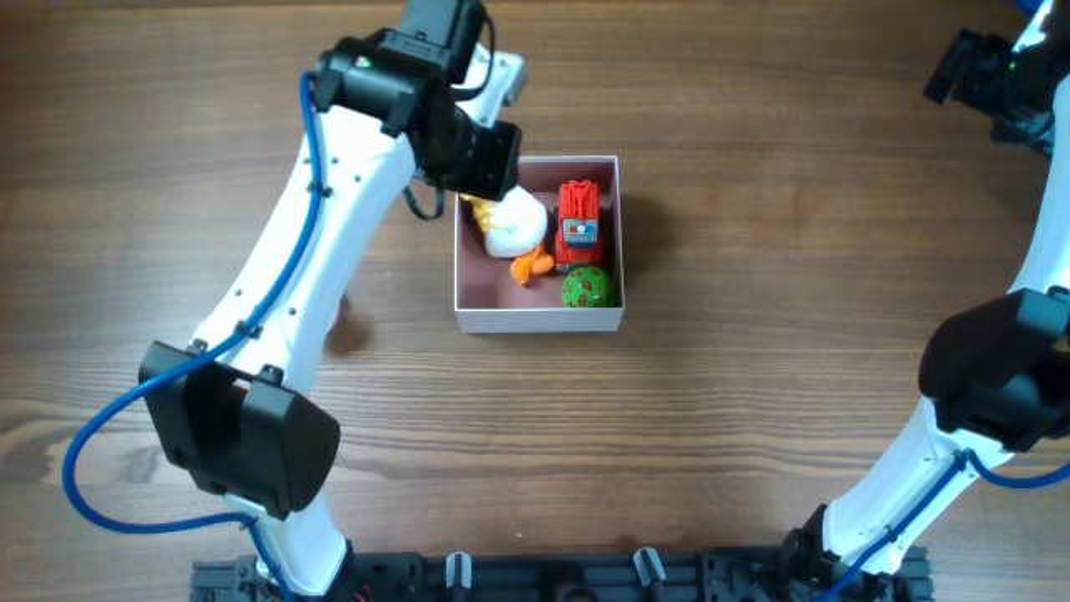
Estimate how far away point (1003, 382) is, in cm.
49.9
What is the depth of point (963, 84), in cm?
69.2
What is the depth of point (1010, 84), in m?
0.649
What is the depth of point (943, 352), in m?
0.544
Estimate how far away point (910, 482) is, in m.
0.593
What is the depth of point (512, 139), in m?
0.656
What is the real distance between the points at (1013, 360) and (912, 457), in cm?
13.1
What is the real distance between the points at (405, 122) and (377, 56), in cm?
5.6
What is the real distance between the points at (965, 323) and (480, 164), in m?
0.392
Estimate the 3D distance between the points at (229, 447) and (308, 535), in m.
0.159
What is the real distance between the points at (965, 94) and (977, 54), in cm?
3.8
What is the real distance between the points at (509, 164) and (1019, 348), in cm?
39.9
